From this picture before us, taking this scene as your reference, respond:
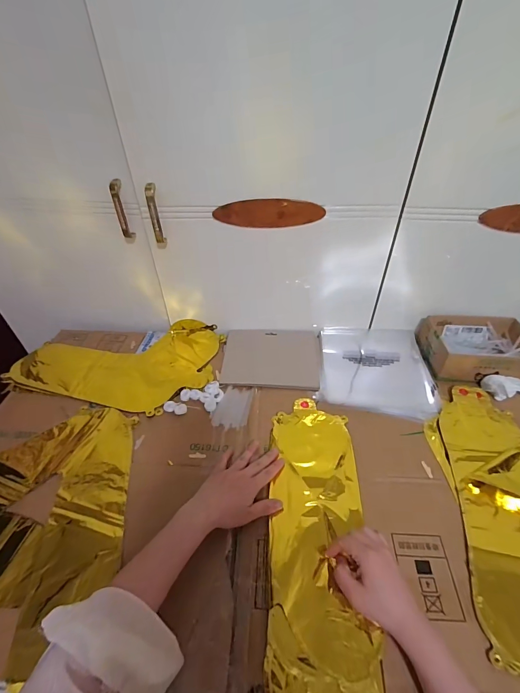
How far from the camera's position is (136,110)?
1.925ft

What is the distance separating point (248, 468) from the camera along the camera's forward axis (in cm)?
50.2

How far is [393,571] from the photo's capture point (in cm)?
37.7

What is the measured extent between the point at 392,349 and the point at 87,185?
71.6cm

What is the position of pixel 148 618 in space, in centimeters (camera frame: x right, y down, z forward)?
(-11.0, 26.8, 32.2)

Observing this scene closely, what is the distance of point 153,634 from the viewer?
318 mm

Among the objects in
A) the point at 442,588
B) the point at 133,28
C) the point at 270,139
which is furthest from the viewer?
the point at 270,139

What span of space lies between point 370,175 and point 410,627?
0.695 metres

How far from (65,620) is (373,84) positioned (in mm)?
853

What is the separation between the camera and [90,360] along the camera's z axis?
2.307 feet

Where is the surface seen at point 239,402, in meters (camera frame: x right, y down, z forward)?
(-0.039, 0.105, 0.608)

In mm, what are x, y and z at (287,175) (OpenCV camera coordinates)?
(57, -360, 689)

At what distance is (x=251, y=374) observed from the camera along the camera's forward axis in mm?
673

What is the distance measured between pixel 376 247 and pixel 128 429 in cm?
57.9

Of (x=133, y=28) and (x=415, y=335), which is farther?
(x=415, y=335)

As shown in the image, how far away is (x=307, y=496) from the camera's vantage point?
47.9 centimetres

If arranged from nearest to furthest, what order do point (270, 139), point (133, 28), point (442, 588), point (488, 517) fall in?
point (442, 588) < point (488, 517) < point (133, 28) < point (270, 139)

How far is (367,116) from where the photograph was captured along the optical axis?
1.976ft

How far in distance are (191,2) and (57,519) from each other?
33.14 inches

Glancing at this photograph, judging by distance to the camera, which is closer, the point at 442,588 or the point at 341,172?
the point at 442,588

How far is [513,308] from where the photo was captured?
50.14 inches

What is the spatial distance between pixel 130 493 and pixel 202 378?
9.40 inches
